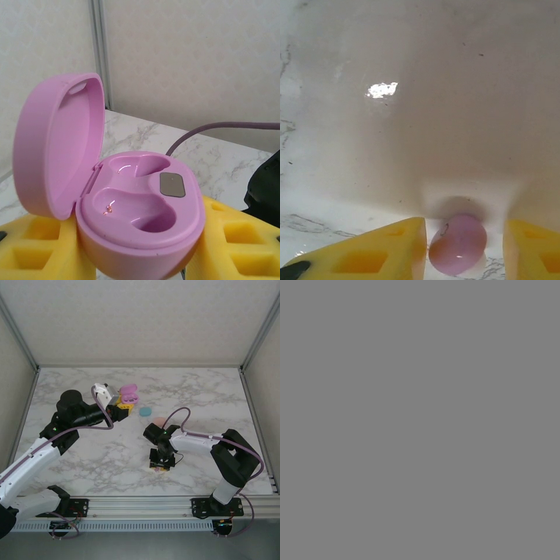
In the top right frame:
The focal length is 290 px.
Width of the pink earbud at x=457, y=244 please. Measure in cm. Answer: 1.7 cm.
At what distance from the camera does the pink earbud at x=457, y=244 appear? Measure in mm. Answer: 91 mm.
